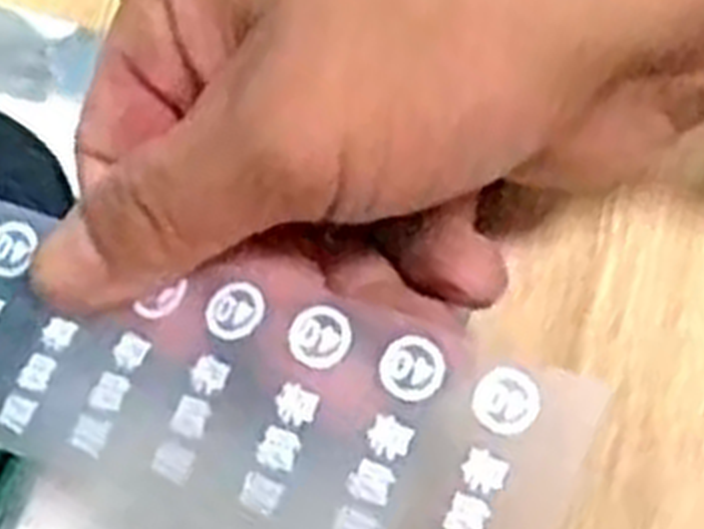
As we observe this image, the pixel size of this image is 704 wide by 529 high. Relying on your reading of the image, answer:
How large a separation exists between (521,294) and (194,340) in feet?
0.22

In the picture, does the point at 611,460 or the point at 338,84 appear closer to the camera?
the point at 338,84

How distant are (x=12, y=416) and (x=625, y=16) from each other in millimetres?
121

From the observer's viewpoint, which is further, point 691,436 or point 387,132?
point 691,436

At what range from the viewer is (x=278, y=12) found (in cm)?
23.5

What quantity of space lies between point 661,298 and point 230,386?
91 mm

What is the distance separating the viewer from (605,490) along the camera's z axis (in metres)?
0.28

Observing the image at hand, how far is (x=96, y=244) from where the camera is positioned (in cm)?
25.4

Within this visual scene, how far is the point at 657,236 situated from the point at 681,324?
0.02 meters

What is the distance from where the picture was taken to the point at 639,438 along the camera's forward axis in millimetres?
279

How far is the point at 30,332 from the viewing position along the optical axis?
267 mm

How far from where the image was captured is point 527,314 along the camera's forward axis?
0.29 m

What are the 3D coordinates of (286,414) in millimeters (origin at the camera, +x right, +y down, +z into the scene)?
(-11, 24, 244)

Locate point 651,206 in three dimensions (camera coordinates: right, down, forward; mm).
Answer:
(58, -11, 296)

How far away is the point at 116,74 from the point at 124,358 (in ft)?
0.16

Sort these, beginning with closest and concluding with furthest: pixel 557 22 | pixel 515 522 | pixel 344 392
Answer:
pixel 557 22 < pixel 344 392 < pixel 515 522

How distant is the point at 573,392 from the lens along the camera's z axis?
282 mm

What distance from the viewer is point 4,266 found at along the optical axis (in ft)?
0.90

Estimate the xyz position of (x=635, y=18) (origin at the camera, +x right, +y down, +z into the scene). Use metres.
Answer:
(0.041, -0.035, 0.221)

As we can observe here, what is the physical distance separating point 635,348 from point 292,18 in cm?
9.8

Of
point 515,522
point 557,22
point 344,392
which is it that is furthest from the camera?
point 515,522

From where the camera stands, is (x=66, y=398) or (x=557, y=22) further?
(x=66, y=398)

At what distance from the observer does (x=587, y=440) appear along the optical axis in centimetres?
27.9
